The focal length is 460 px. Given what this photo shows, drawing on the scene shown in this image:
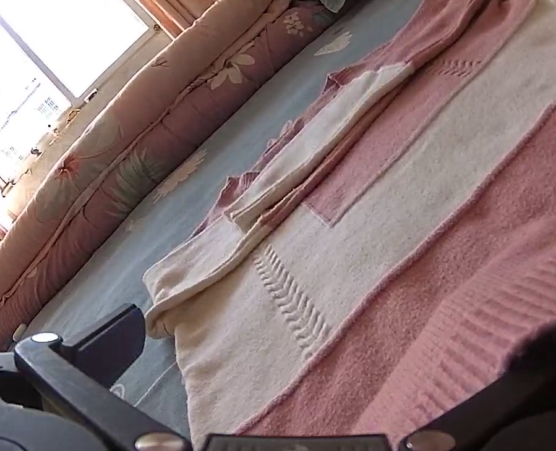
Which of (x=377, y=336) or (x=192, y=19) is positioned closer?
(x=377, y=336)

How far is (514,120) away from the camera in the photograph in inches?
10.01

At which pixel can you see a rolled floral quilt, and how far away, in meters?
(128, 154), 1.029 meters

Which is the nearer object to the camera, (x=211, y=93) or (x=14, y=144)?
(x=211, y=93)

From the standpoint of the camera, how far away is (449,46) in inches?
15.55

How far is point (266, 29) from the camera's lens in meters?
1.027

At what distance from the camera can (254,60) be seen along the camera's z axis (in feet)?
3.319

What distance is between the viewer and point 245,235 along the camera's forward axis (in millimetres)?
402

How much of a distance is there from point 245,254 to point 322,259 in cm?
10.7

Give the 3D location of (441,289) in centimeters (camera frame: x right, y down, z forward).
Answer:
(7.8, 3.1, 21.0)

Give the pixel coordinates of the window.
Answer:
(10, 30)

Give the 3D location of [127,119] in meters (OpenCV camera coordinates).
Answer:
(-0.350, -0.241, 1.007)

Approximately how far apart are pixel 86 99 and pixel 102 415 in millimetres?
2702

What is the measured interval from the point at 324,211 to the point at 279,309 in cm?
9.2

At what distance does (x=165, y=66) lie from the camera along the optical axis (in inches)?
39.59

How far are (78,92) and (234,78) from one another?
1881mm

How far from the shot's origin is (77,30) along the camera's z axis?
238.1 cm

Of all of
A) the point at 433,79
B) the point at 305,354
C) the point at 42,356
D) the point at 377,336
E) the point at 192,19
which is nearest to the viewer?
the point at 42,356

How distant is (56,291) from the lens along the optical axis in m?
1.038
